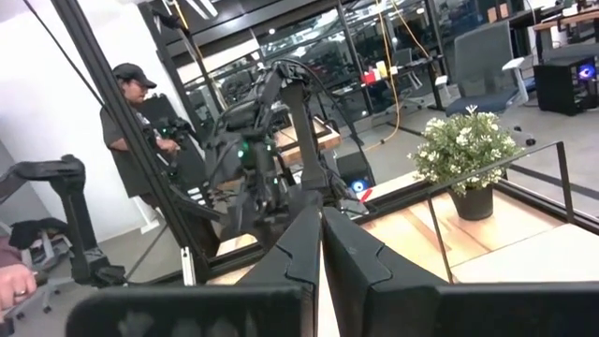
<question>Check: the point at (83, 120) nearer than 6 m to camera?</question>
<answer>yes</answer>
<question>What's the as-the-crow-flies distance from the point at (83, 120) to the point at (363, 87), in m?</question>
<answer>3.76</answer>
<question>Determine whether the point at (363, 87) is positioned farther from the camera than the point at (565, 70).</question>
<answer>yes</answer>
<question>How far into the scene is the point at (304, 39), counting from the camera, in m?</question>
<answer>4.52</answer>
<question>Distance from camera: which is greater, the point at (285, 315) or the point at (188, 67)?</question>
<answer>point at (188, 67)</answer>
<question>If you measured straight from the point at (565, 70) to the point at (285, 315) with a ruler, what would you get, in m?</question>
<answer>3.89</answer>
